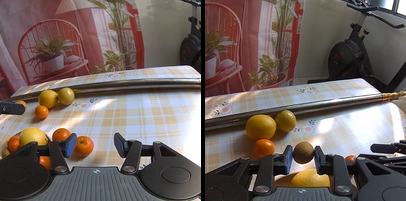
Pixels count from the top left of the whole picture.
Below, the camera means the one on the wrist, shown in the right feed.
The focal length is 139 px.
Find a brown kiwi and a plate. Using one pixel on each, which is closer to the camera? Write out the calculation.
Brown kiwi: at (303, 152), depth ≈ 13.9 cm
Plate: at (283, 181), depth ≈ 20.0 cm
Comparison: 13.9 < 20.0
Closer to the camera: brown kiwi
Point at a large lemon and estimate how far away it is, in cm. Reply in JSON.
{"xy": [310, 178], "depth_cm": 17.9}
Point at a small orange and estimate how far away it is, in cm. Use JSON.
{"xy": [264, 148], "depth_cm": 23.8}
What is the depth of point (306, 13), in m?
1.063
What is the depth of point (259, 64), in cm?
74.0
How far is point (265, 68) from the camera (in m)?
0.791
